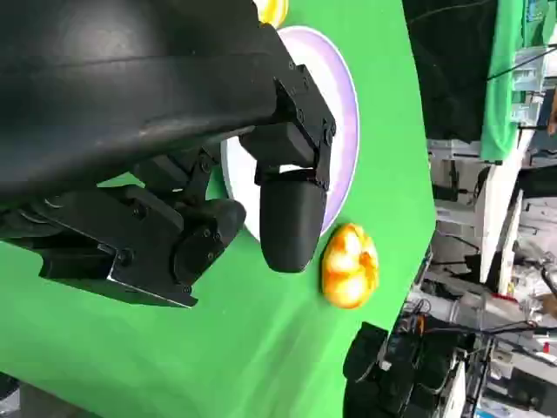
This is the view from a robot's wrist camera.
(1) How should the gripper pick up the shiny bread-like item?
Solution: Close the fingers gently around its sides so it doesn't get squashed or slip.
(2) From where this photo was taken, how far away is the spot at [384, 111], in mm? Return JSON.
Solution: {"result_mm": 484}
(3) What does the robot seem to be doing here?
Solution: It looks like a tabletop pick-and-place job with a plate and food-like items.
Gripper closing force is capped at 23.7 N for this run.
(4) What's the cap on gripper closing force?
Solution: 23.7 N
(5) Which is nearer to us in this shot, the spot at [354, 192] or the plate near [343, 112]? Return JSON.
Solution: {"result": "plate near [343, 112]"}
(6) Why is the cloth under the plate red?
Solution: It isn't red, the covering under the plate is green.
